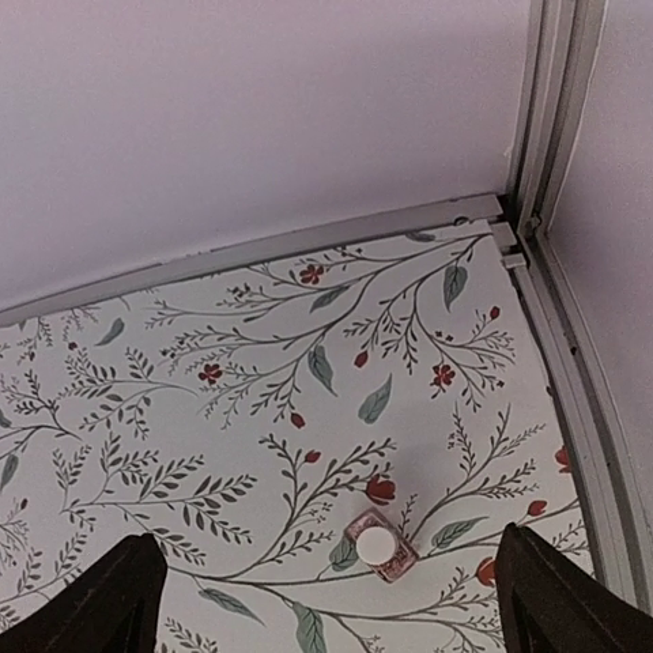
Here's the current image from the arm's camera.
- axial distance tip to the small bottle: 49 mm.
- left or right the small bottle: Right.
